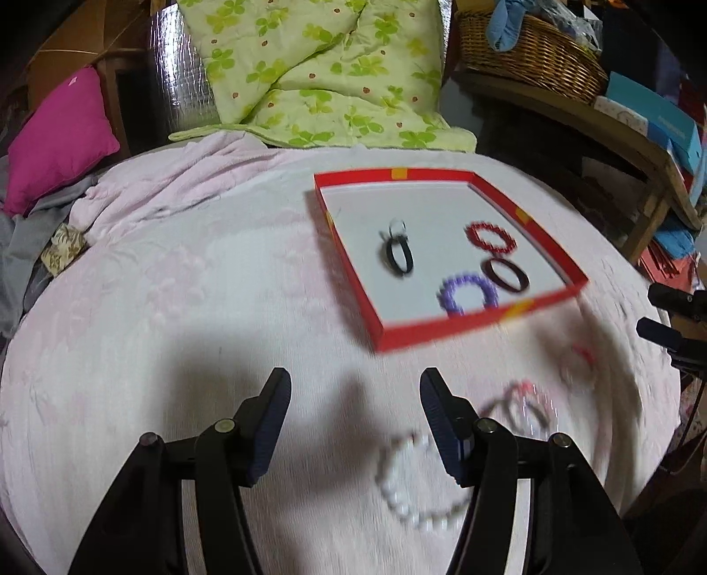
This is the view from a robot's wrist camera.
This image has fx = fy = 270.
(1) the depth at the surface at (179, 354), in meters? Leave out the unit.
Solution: 0.186
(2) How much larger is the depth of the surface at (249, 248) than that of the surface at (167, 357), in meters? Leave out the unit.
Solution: 0.090
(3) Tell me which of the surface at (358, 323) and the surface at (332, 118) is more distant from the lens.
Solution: surface at (332, 118)
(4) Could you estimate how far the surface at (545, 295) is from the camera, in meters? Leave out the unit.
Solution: 0.197
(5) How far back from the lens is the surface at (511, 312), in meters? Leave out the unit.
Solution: 0.199
